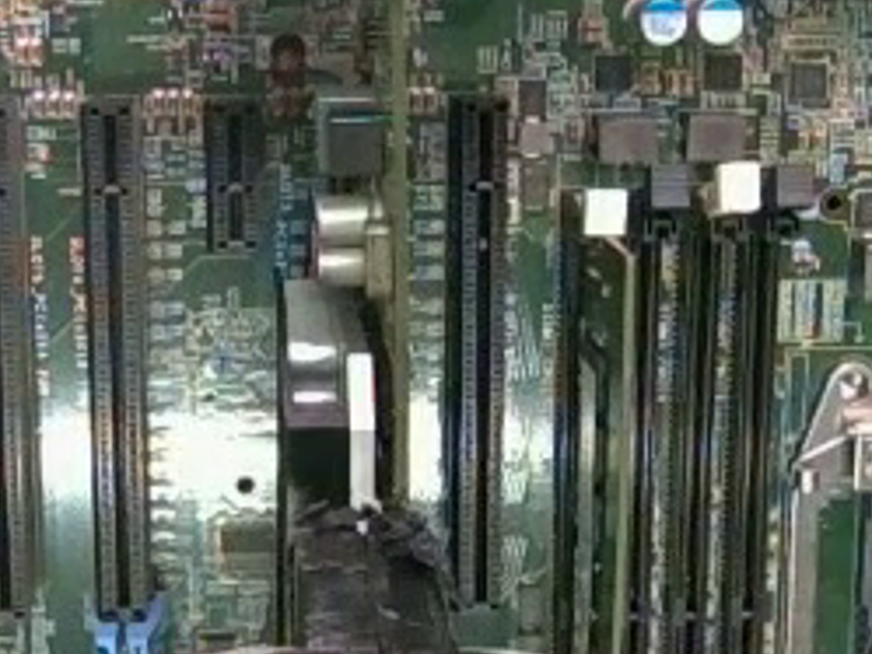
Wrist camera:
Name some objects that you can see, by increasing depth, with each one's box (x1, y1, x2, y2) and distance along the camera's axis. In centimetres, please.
black PCI slot: [81, 101, 151, 612], 22.4 cm
black PCI slot: [203, 98, 266, 252], 22.6 cm
black PCI slot: [441, 98, 508, 605], 23.7 cm

